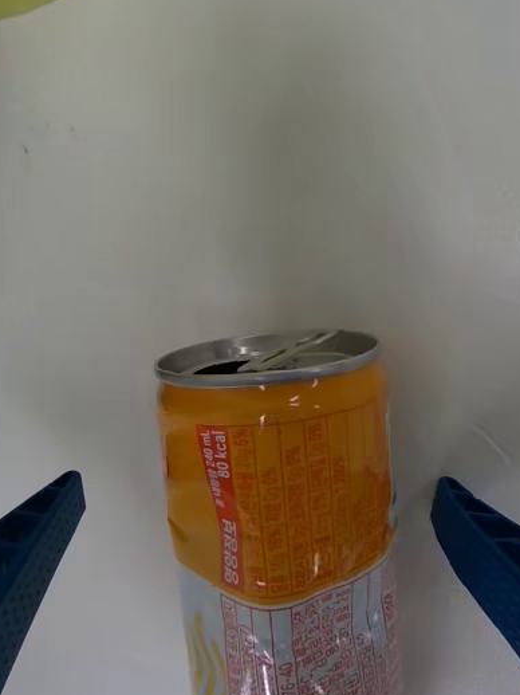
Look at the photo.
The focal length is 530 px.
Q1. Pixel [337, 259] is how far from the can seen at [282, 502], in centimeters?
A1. 6.6 cm.

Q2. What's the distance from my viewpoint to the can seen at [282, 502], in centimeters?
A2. 10.0 cm.

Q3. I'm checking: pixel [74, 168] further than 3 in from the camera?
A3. Yes.

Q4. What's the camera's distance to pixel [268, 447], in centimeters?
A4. 9.8 cm.

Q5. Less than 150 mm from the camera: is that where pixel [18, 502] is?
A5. No.

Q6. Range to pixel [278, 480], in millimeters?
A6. 99 mm.

